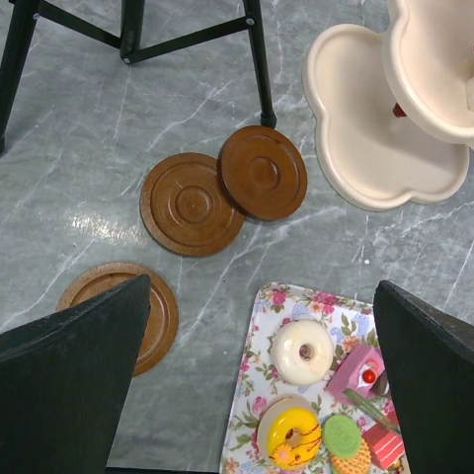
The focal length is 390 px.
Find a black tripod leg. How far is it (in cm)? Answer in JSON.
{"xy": [26, 15], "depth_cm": 24.0}
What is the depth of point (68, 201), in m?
0.367
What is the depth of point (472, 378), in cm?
7.4
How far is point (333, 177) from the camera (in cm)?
47.4
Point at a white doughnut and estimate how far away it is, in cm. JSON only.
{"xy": [302, 351], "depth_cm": 42.4}
